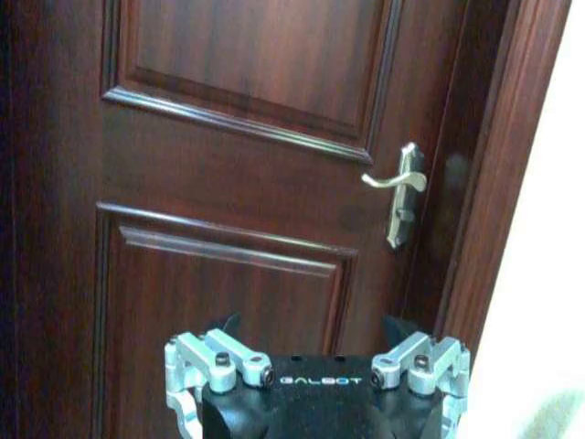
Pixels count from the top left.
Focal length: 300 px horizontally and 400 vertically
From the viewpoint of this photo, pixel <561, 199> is 50.9cm away.
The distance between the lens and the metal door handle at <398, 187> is 56.0cm.
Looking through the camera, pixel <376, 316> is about 61.8cm away.
